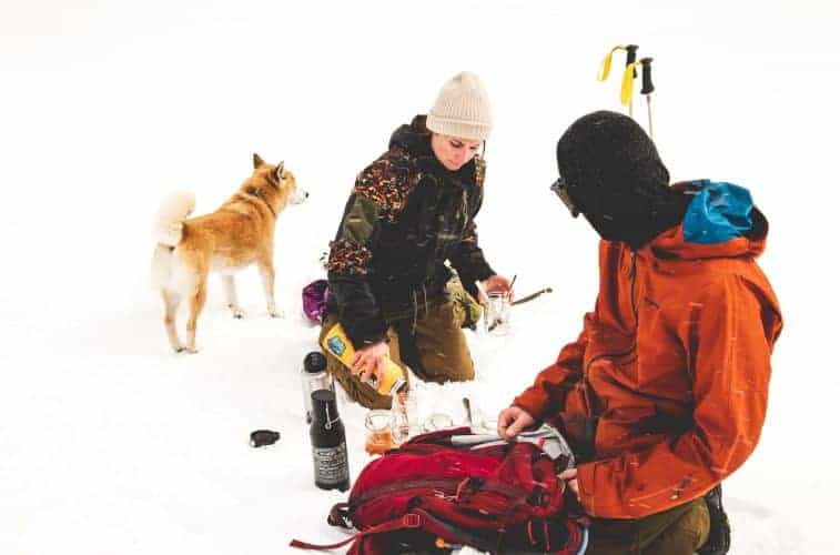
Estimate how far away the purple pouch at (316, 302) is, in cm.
395.9
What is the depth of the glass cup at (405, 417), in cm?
289.5
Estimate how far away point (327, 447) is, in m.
2.400
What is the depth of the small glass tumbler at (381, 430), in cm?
281.1
